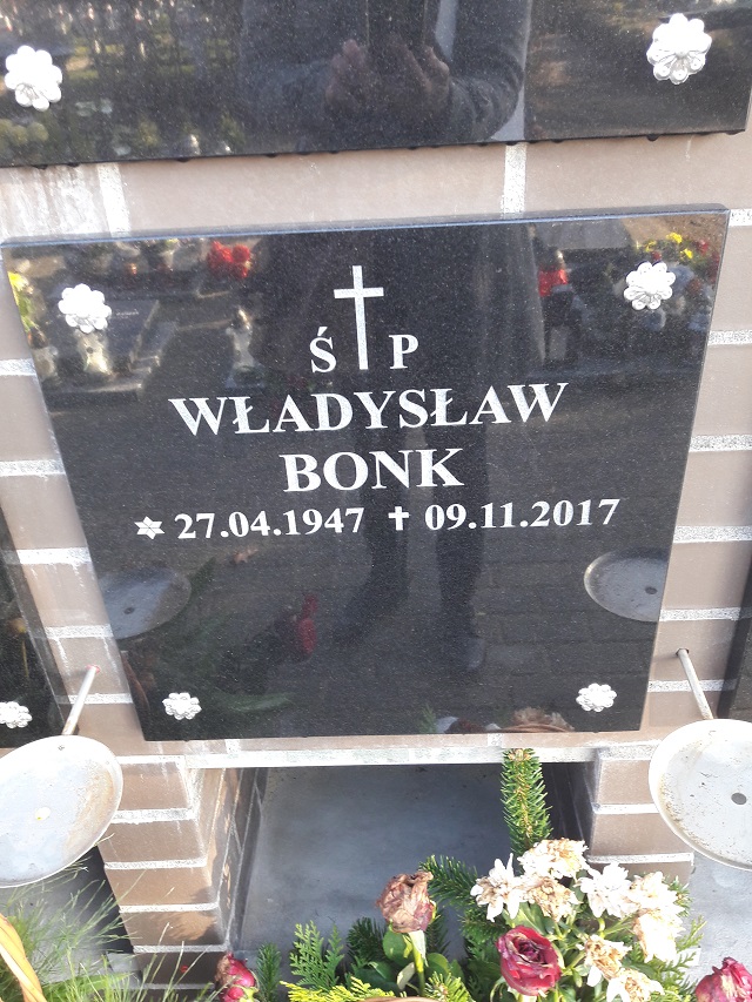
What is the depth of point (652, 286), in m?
0.50
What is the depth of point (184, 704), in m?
0.71
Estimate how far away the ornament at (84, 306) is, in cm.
52.3
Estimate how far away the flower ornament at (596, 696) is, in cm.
69.7
